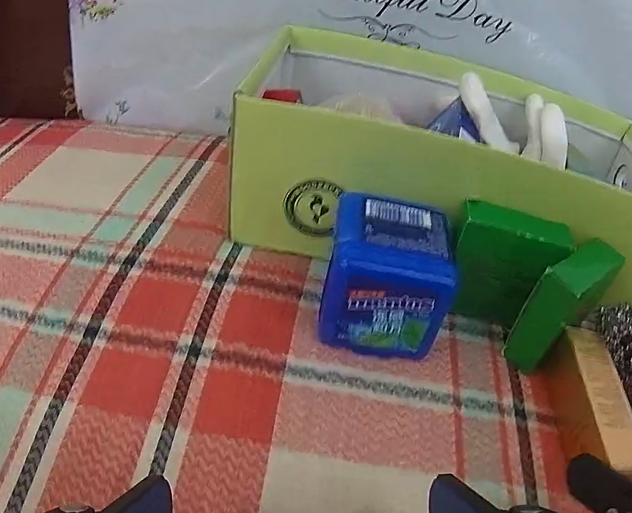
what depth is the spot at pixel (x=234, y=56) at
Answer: Depth: 384 millimetres.
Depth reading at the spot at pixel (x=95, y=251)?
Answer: Somewhere near 274 millimetres.
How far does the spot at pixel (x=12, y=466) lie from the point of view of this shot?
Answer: About 171 millimetres from the camera.
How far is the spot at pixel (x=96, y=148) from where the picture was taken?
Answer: Around 369 millimetres.
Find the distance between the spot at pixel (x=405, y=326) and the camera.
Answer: 232 millimetres or so.
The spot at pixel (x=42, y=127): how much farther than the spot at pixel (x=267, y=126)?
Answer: It's 145 millimetres farther away.
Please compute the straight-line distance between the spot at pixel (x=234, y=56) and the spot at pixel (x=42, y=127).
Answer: Straight line: 168 millimetres.
